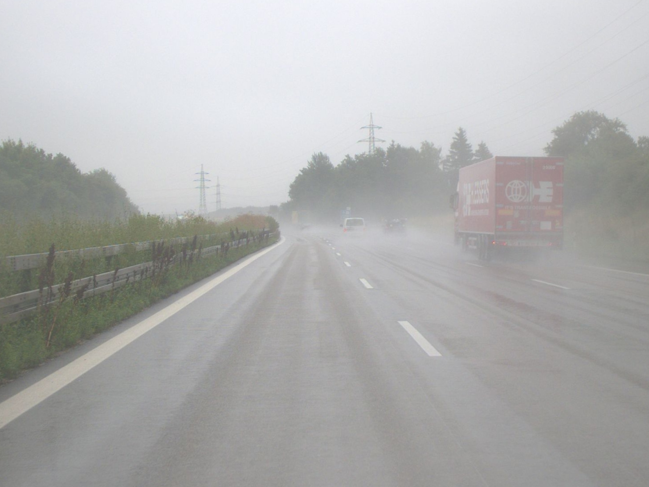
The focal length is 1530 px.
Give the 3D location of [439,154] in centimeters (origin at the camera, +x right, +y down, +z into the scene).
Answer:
(428, -328, 5651)

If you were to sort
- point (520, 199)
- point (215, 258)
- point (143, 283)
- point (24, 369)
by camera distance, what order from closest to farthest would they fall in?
point (24, 369) → point (143, 283) → point (215, 258) → point (520, 199)

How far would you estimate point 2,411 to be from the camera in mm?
12329

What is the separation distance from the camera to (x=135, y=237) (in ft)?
103

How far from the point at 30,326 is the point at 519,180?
40.3 m

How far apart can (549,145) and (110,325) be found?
37.2 meters

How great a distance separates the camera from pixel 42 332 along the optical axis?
1756 cm

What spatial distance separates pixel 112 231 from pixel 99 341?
27.5 ft

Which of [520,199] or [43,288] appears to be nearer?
[43,288]

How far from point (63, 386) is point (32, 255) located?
5841mm

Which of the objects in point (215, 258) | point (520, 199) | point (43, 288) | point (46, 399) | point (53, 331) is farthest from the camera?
point (520, 199)

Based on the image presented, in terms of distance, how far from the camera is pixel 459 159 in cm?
5654

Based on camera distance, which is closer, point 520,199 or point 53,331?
point 53,331

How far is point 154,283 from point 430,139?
2894 cm

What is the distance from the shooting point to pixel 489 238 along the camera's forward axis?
56.5m

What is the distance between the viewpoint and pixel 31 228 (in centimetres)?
1990

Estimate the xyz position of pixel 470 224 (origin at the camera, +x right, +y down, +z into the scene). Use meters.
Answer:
(5.40, -0.69, 56.47)

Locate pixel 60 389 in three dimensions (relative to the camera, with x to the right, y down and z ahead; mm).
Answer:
(-2401, 1313, 13884)

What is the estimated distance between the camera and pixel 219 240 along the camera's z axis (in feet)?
163

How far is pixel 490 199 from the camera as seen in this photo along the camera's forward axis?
56.4 metres

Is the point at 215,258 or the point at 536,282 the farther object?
the point at 536,282

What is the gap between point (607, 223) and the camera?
5603cm

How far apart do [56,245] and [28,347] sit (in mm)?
5905
